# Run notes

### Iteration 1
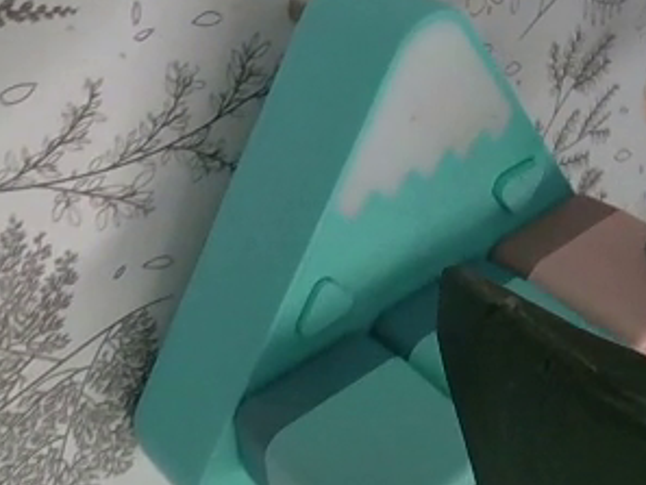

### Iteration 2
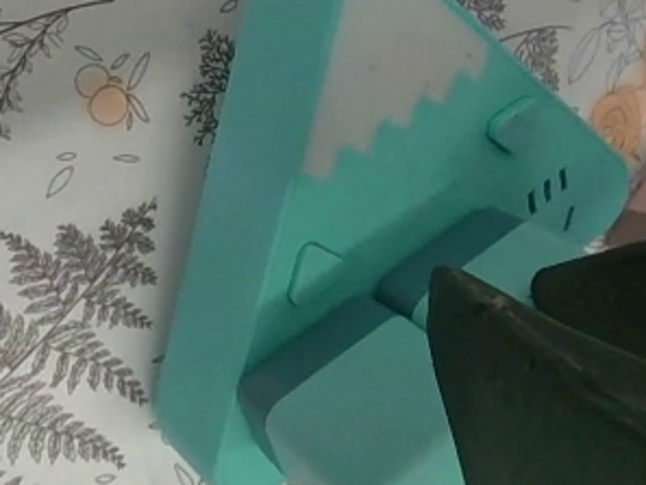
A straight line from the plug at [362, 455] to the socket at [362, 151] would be 0.065 metres long.
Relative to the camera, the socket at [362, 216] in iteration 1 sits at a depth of 0.197 metres.
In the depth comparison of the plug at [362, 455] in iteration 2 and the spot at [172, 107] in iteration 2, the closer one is the plug at [362, 455] in iteration 2.
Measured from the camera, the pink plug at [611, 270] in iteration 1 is 0.230 metres away.
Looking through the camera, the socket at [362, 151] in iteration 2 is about 0.194 metres away.
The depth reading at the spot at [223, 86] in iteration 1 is 0.214 metres.
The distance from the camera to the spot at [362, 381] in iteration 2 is 0.186 metres.
